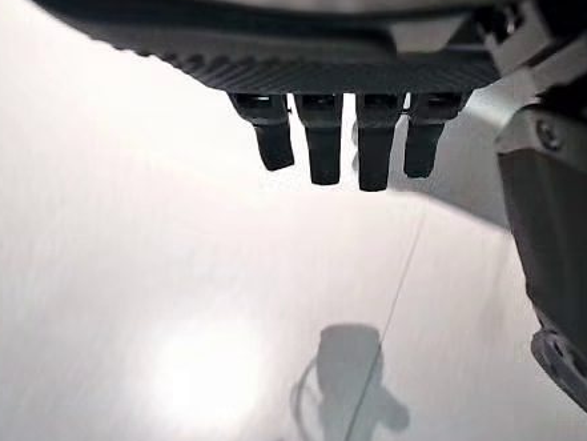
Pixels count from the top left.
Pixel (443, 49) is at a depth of 6.2cm.
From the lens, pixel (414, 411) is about 47.9cm away.
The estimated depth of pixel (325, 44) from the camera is 6.1cm.
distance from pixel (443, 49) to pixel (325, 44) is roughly 1.9cm
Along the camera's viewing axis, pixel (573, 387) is 9.4cm out.
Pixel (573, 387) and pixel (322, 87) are 9.8cm apart.
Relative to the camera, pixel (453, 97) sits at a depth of 10.6cm.
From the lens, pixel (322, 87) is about 8.1cm away.
